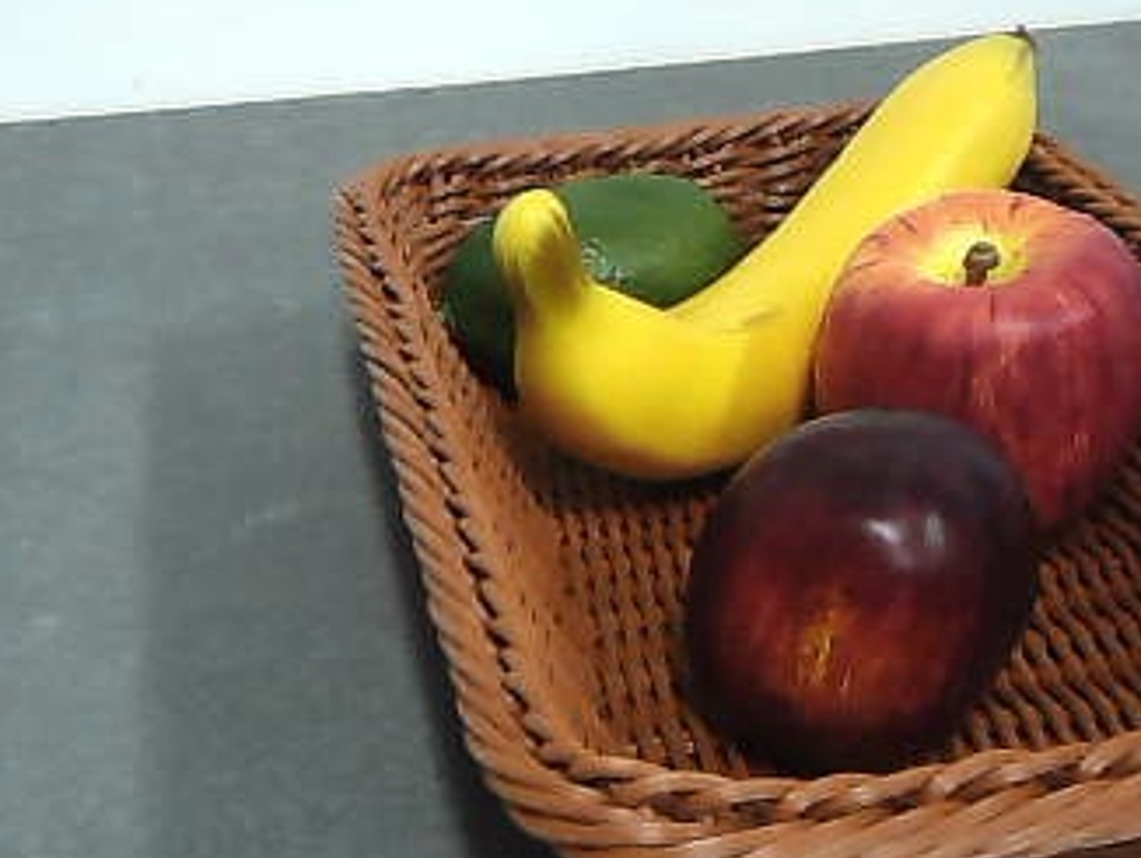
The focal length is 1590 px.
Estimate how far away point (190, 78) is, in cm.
68.7
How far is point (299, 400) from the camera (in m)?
0.456
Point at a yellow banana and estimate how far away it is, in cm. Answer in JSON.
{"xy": [764, 302], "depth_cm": 37.3}
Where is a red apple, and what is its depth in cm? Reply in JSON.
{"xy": [981, 337], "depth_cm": 31.8}
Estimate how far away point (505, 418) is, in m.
0.408
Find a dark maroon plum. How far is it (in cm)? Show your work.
Position in the image: (859, 593)
Opposite edges: (687, 591), (1034, 591)
Size in the image = 1034 - 687 = 347 px
Actual size ≈ 6.0 cm
Depth = focal length * actual size / size in the image = 1590 * 6.0 / 347 = 27.5 cm
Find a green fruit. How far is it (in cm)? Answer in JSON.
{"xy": [614, 239], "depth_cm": 40.0}
